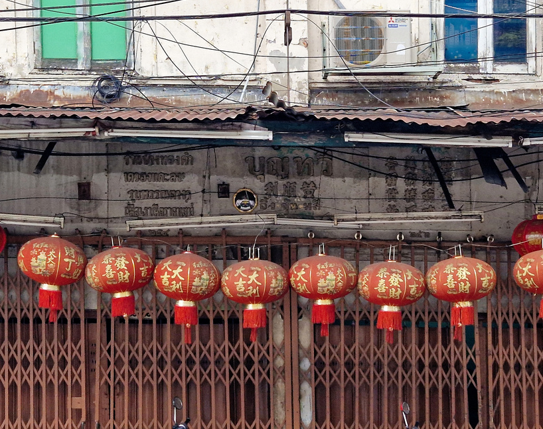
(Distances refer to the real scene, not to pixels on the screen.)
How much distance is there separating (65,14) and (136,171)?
5.81ft

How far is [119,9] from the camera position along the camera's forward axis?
8.61 m

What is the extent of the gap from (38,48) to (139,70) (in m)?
1.03

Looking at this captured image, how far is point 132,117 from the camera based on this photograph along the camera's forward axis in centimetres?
679

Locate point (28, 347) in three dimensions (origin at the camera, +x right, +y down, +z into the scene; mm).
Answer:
(-2292, 1259, 8066)

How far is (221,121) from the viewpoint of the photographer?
6874 mm

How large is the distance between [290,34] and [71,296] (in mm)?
3303

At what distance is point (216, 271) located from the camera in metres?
7.29

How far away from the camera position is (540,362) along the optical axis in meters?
7.89

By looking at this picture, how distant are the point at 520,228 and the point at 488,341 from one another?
3.73ft

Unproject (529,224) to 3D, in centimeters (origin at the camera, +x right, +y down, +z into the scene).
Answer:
(237, 9, 753)

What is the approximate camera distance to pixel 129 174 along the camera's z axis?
8295mm

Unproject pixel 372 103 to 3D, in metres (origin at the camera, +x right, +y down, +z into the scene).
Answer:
(1.00, -1.11, 8.29)

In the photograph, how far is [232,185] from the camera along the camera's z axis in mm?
8270

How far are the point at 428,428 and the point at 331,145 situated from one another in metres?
2.90

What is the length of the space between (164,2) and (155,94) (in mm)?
927

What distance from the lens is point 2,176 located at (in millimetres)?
8342

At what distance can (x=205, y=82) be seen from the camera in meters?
8.36
